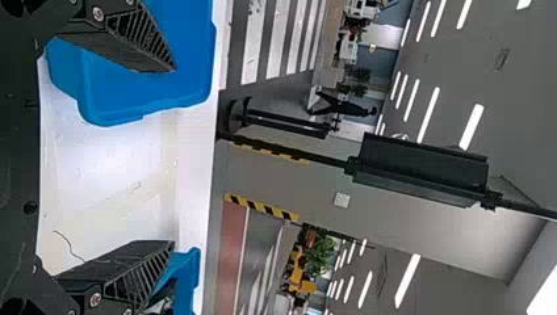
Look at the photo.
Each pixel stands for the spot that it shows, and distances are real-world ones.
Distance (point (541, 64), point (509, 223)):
1.710 m
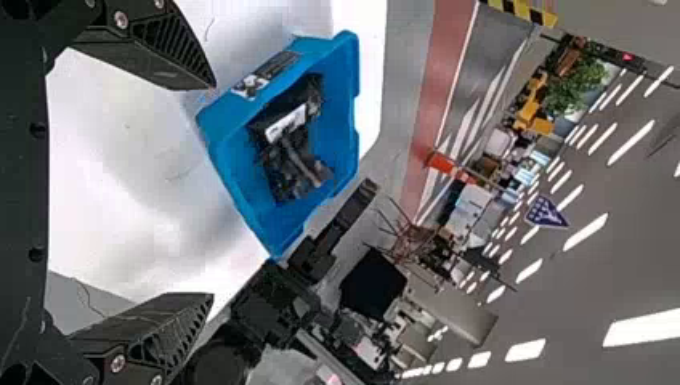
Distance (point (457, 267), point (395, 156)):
5.311 m
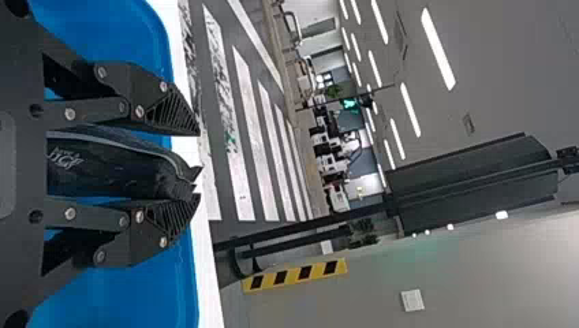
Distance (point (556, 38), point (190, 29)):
2.925 m
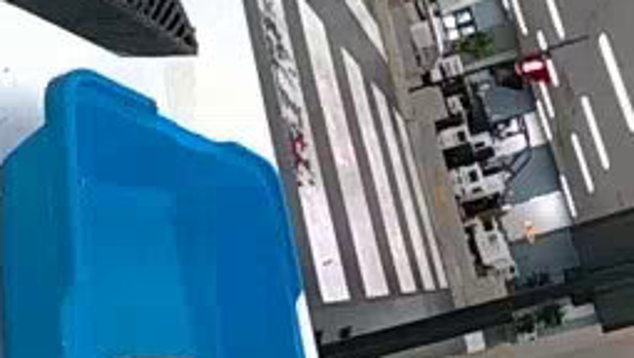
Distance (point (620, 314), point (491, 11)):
5.934 m
